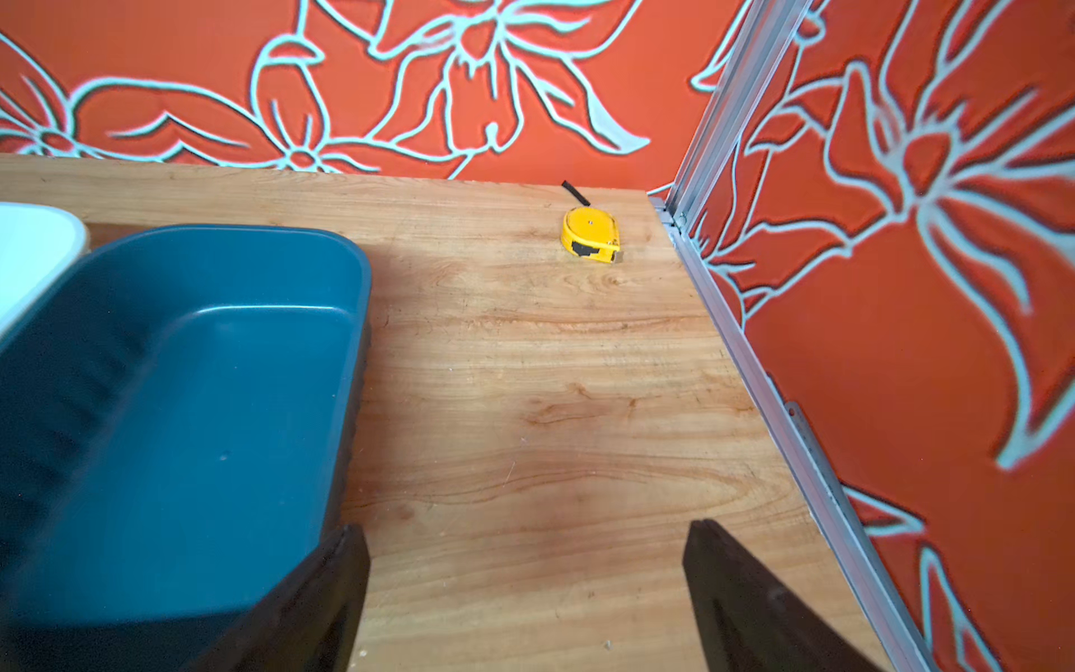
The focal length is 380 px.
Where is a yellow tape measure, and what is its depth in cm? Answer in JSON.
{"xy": [591, 232], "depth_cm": 37.8}
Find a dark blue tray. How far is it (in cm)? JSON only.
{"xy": [181, 365], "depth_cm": 25.0}
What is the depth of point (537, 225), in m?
0.41
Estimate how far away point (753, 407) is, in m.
0.30
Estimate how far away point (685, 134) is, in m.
0.46
